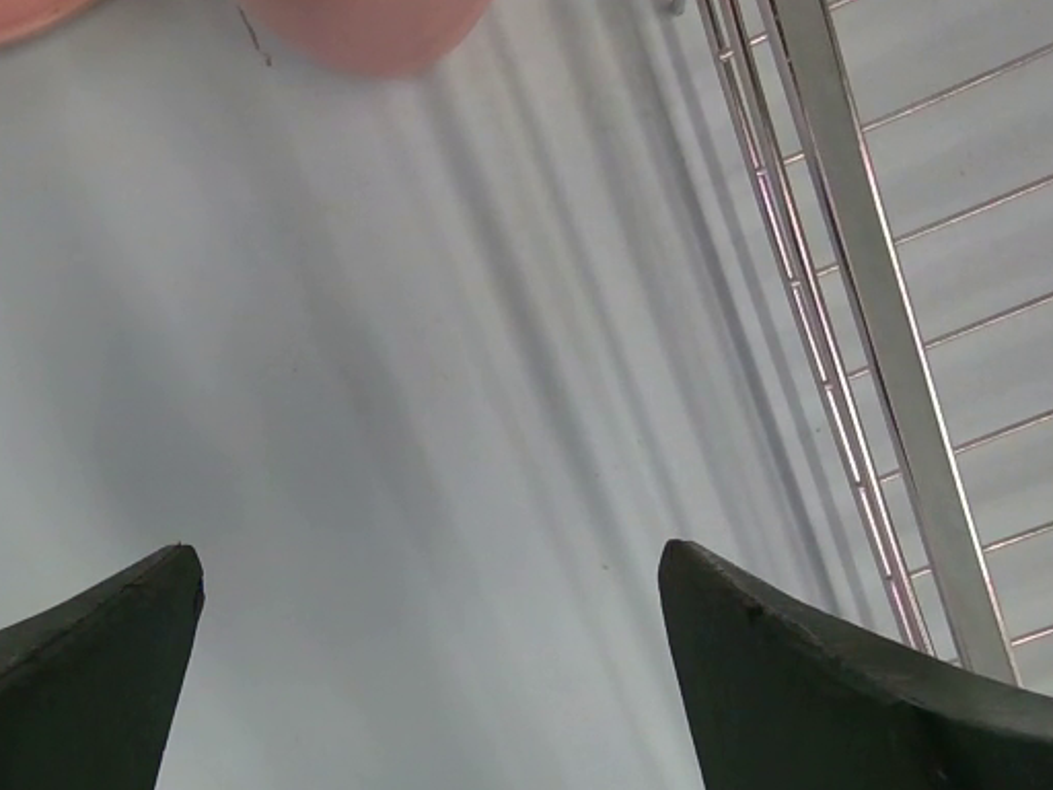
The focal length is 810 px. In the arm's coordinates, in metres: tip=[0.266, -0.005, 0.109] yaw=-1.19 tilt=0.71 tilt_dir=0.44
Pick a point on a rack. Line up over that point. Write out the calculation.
Rack: pixel (803, 91)
Spot straight below the gripper: (450, 470)
Error right in the picture ≈ 0.061 m
Error up in the picture ≈ 0.080 m
Picture right, in the arm's axes = (cos(yaw), sin(yaw)) = (cos(-1.19), sin(-1.19)) = (0.372, -0.928)
Picture up, in the arm's axes = (-sin(yaw), cos(yaw)) = (0.928, 0.372)
Move = error right × picture right + error up × picture up = 0.061 × (0.372, -0.928) + 0.080 × (0.928, 0.372) = (0.097, -0.027) m
Target = tip + move = (0.266, -0.005) + (0.097, -0.027) = (0.363, -0.032) m
Distance to move = √(0.097² + (-0.027)²) = 0.101 m
Already lined up (within 0.02 m)? 0.101 ≥ 0.02, so no
